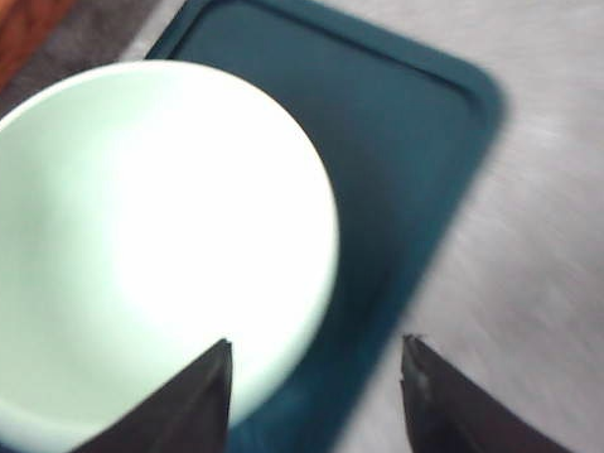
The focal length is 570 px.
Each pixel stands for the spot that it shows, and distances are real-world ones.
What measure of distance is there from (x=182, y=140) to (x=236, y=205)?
31 millimetres

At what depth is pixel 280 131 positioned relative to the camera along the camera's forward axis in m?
0.188

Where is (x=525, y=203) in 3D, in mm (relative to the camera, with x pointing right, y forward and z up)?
(94, 238, 10)

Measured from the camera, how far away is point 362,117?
25.2 cm

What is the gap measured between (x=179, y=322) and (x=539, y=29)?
20.8 cm

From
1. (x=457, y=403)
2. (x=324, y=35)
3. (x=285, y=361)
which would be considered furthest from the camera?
(x=324, y=35)

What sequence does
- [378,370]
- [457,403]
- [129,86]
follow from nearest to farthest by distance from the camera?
[457,403], [129,86], [378,370]

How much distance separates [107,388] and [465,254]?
0.144 meters

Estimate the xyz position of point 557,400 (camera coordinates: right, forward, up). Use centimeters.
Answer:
(9.6, 21.3, -6.5)

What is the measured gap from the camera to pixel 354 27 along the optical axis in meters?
0.263

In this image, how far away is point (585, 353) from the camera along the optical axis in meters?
0.218

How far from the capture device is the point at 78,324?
219mm

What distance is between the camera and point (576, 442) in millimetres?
208

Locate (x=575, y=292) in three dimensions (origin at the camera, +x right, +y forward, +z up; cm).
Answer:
(10.8, 22.5, -2.6)

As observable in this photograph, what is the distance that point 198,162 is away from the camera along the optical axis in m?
0.218

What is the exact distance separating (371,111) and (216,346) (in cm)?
16.0

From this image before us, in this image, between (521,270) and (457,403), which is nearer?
(457,403)

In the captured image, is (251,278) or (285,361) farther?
(251,278)

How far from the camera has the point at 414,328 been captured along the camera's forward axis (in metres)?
0.226

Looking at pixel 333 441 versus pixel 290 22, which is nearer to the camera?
pixel 333 441

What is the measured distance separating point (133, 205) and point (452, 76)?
0.484 feet

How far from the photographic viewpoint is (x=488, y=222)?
0.237 metres

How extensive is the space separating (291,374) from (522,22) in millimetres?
192
